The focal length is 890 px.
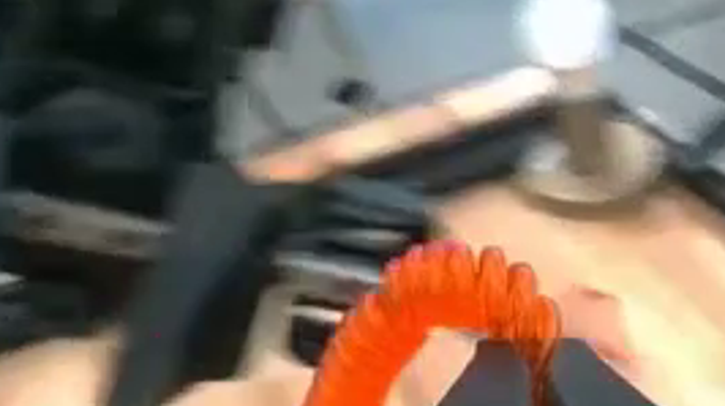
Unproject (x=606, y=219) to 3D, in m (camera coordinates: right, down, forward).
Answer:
(0.173, 0.011, 0.608)

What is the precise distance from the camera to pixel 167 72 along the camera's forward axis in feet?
0.782

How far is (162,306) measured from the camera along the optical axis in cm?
19.1

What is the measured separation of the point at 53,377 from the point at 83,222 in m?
0.416

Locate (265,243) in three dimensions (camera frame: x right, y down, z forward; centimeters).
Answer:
(-2.3, 1.0, 22.2)

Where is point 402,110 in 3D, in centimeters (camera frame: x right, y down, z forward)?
(4.0, -8.7, 83.3)

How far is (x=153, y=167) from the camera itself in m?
0.234

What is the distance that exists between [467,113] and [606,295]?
29.9 cm

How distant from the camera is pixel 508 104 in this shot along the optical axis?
77.8 cm

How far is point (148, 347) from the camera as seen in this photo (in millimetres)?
181

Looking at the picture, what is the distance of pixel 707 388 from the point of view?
45.1cm

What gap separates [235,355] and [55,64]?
0.285ft

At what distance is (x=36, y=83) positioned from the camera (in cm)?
23.1

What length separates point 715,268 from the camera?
0.533 metres

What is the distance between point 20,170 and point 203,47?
54 mm

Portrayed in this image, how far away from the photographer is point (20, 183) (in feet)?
0.750
